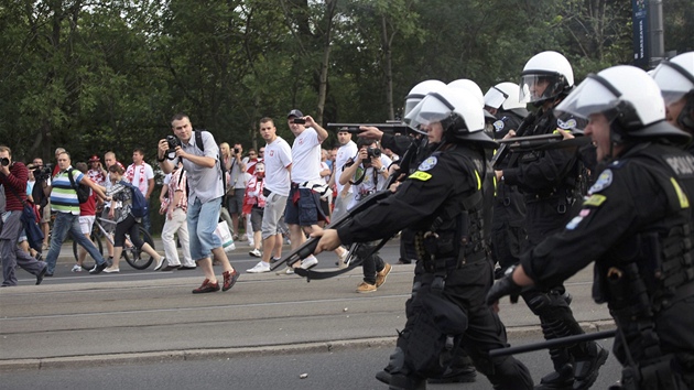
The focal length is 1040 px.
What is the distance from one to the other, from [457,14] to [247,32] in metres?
4.97

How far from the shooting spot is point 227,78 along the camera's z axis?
2533 cm

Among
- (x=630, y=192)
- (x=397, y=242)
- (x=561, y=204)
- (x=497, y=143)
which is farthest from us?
(x=397, y=242)

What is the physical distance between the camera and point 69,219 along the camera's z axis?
45.5 feet

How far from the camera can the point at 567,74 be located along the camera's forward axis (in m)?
6.86

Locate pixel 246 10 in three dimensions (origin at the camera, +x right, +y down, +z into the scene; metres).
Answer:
(-2.28, -4.17, 23.58)

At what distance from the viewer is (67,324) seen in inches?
359

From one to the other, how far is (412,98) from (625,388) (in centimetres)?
329

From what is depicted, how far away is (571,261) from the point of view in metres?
3.93

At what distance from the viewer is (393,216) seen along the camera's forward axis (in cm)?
512

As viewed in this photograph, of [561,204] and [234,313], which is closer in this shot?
[561,204]

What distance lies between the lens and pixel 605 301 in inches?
163

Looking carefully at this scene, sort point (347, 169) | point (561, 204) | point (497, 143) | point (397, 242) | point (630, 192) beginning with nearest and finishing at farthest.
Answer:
point (630, 192)
point (497, 143)
point (561, 204)
point (347, 169)
point (397, 242)

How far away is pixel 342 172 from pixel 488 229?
719 cm

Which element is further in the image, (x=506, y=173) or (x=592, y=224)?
(x=506, y=173)

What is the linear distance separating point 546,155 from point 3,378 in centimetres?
412

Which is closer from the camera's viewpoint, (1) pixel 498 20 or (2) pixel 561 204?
(2) pixel 561 204

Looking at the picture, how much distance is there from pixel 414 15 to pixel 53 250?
1155cm

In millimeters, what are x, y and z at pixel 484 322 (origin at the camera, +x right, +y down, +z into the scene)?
(706, 655, 5363)

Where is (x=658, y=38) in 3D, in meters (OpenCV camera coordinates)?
(4.23, -2.13, 14.16)

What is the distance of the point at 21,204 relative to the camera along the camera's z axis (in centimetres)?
1236

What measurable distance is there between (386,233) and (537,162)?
5.72 ft

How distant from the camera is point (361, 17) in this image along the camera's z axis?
2356 cm
